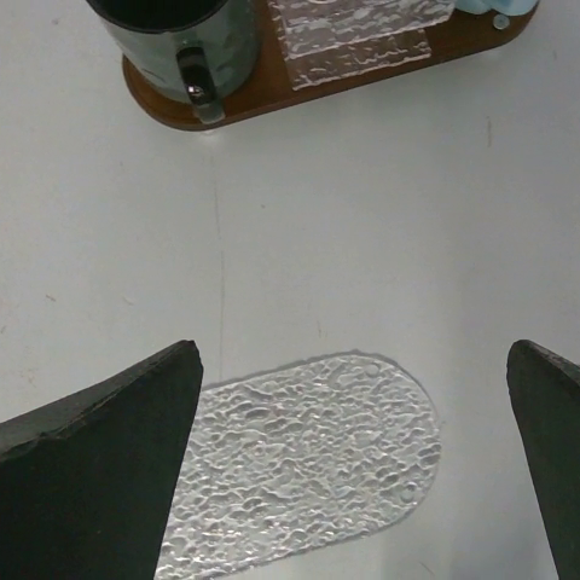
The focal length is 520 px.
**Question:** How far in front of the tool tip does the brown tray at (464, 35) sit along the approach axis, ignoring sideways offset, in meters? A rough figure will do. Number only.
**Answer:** 0.29

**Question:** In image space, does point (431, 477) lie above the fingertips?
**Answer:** no

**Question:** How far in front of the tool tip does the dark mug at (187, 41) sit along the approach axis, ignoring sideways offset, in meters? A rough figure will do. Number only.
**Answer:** 0.20

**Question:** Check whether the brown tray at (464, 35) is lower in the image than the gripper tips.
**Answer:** no

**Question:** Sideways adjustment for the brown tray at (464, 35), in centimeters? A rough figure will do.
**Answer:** right: 8

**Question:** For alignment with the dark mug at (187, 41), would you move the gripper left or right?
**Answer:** left

